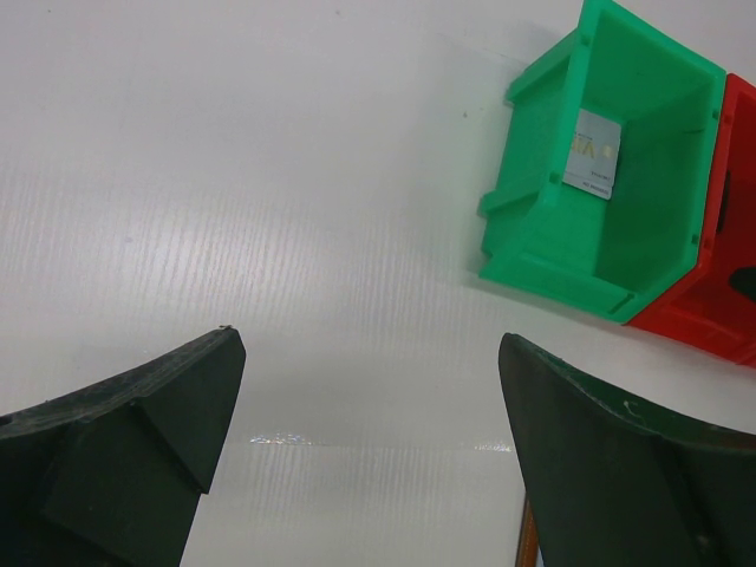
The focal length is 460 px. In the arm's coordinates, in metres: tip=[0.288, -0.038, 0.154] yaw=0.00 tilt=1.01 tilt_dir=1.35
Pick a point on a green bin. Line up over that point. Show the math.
Green bin: at (597, 254)
Going straight down, the gripper lands at: (303, 331)
Error right in the image ≈ 0.226 m
Error up in the image ≈ 0.060 m
Image right, in the arm's axes = (cos(yaw), sin(yaw)) = (cos(0.00), sin(0.00)) = (1.000, 0.000)
Image up, in the arm's axes = (-sin(yaw), cos(yaw)) = (0.000, 1.000)
Move = error right × image right + error up × image up = 0.226 × (1.000, 0.000) + 0.060 × (0.000, 1.000) = (0.226, 0.060) m
Target = tip + move = (0.288, -0.038) + (0.226, 0.060) = (0.514, 0.022) m
Length of the move = √(0.226² + 0.060²) = 0.234 m
Lined up before the move (within 0.02 m)? 0.234 ≥ 0.02, so no
